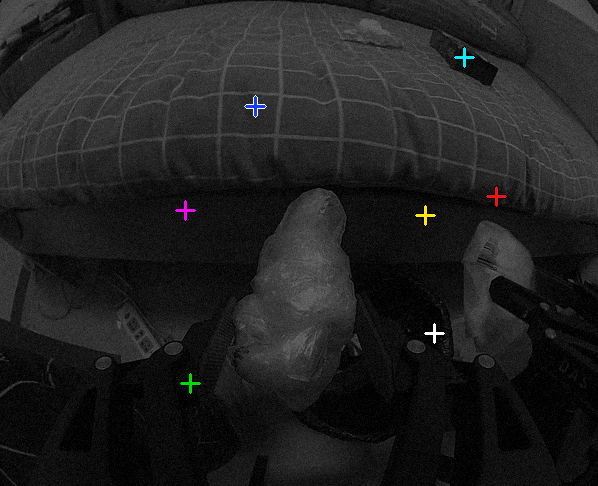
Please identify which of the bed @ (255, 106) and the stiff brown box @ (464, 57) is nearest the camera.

The bed.

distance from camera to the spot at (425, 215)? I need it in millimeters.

275 mm.

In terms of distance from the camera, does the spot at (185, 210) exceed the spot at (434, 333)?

No.

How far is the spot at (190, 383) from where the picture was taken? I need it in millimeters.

61 mm.

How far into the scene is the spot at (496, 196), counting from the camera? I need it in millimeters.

216 mm.

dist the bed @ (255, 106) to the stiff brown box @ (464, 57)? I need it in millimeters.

374 mm.

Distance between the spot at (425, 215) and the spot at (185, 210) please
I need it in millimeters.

278 mm.

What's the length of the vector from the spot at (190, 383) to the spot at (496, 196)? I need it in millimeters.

311 mm.

